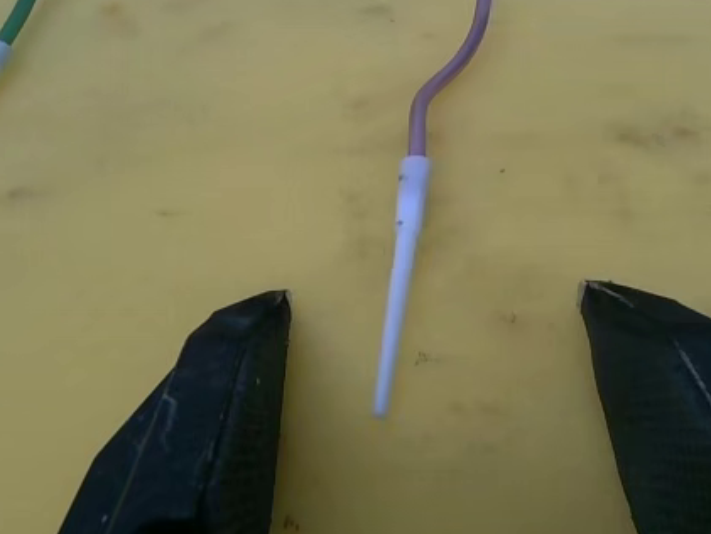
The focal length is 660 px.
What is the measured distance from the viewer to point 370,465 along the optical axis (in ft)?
0.32

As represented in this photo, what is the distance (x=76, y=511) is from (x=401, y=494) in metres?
0.04

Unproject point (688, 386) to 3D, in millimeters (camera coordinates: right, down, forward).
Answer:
(36, 13, 70)

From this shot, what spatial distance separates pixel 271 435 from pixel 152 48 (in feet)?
0.31

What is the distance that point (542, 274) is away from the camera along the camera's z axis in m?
0.11

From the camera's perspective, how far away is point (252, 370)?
7.9 centimetres

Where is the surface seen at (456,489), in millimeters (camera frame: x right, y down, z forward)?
(15, 32, 94)

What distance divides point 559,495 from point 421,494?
20mm

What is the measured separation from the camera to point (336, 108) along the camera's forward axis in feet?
0.42

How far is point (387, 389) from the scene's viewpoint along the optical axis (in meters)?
0.10

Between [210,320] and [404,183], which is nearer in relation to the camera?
[210,320]

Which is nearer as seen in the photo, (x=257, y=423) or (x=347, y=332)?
(x=257, y=423)

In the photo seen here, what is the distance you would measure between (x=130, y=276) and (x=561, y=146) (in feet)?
0.27

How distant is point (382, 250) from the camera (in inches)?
4.47

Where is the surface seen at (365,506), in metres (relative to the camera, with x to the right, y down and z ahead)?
(0.002, 0.033, 0.093)

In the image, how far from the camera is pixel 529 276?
0.11 m

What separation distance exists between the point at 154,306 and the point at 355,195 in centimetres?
4.0

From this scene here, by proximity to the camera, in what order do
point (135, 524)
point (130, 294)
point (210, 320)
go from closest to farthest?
point (135, 524)
point (210, 320)
point (130, 294)

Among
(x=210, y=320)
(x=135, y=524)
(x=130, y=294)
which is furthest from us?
(x=130, y=294)

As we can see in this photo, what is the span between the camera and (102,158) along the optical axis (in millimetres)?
128

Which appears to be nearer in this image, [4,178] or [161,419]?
[161,419]

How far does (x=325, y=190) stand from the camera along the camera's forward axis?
0.393 ft
